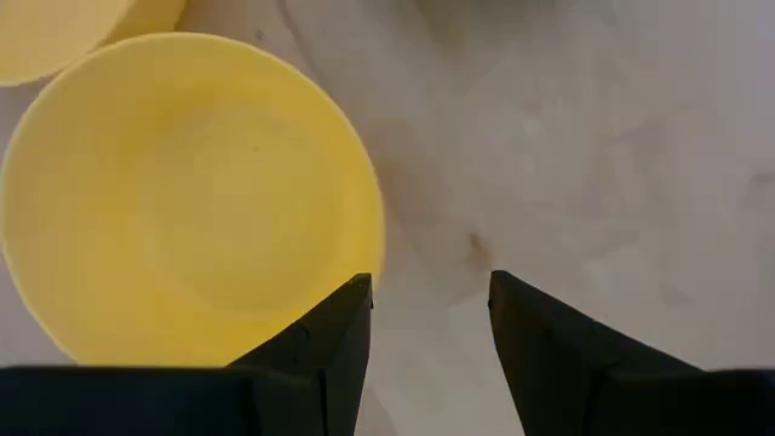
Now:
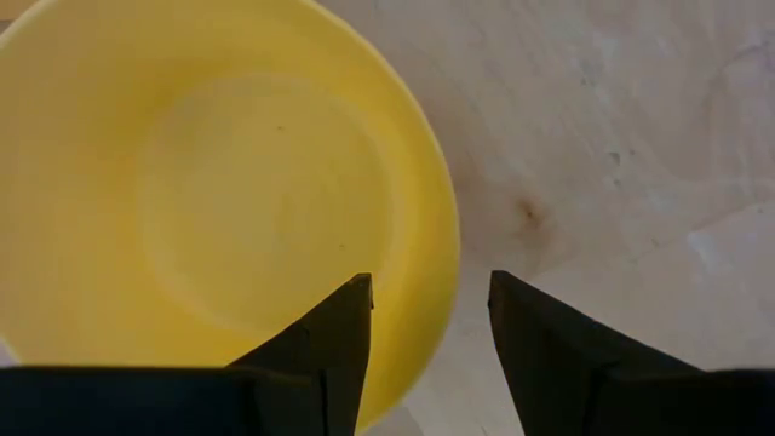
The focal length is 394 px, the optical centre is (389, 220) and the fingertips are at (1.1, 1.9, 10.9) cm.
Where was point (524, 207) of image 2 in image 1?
[472, 240]
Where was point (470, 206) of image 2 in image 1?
[431, 237]
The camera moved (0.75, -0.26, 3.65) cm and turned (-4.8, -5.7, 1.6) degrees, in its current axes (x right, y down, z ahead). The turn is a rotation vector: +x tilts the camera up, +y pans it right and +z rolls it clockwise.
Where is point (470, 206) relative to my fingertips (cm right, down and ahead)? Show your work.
Same point in image 1: (431, 237)
Lens distortion: small
Without the rotation = (431, 237) rotated by (4.8, 5.7, -1.6) degrees = (471, 202)
Disparity in y = 202 - 206 = -4 px, too small to triangulate
Depth ~ 12.8 cm
Right of the camera = (x - centre x) * depth / focal length = (470 - 389) * 12.8 / 394 = 2.6 cm
Down from the camera = (y - centre y) * depth / focal length = (206 - 220) * 12.8 / 394 = -0.5 cm
Offset = (right, down, depth) - fingertips = (2.6, -0.5, 12.8) - (1.1, 1.9, 10.9) = (1.5, -2.4, 1.9) cm
Would closing now pinch that exact spot? no
